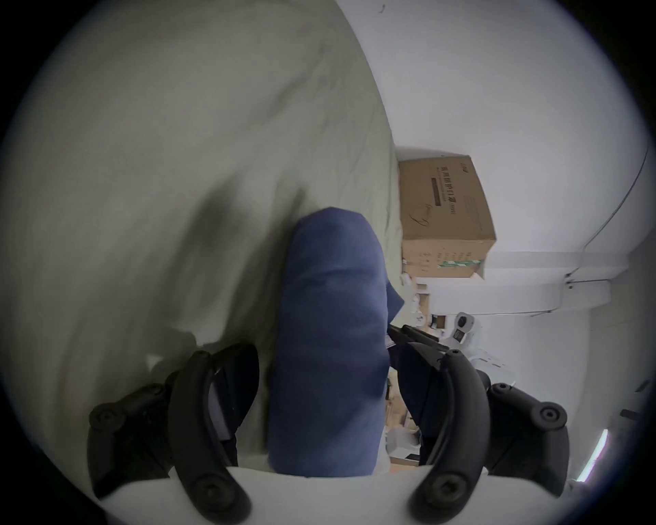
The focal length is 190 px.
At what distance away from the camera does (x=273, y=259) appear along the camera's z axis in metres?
0.115

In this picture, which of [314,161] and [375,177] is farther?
[375,177]

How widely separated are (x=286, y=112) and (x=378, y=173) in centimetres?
33.1

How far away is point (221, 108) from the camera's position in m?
0.068

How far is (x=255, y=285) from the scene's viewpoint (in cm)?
10.2

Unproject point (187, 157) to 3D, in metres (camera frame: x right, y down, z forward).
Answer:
(-0.058, -0.044, 0.059)

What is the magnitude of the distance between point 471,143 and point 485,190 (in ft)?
1.527

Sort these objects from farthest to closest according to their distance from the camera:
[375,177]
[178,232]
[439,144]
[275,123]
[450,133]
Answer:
[439,144]
[450,133]
[375,177]
[275,123]
[178,232]

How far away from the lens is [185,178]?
2.37 inches

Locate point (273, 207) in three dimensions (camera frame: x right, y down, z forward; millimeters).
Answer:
(-33, -34, 111)

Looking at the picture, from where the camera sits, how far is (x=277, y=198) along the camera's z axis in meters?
0.114

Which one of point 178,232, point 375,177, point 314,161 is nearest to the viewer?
point 178,232

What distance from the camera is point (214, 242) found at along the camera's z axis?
0.077 metres

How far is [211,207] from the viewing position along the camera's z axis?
0.074 meters

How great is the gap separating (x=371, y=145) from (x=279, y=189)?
0.331m

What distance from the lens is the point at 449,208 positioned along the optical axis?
2.768 feet

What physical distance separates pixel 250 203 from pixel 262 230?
0.017 metres

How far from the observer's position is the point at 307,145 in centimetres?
14.0

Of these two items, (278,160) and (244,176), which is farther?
(278,160)

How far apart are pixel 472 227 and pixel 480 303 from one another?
8.327 feet

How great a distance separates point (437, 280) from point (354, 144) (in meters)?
3.111

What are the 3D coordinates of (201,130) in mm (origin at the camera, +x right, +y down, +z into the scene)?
(-57, -60, 62)
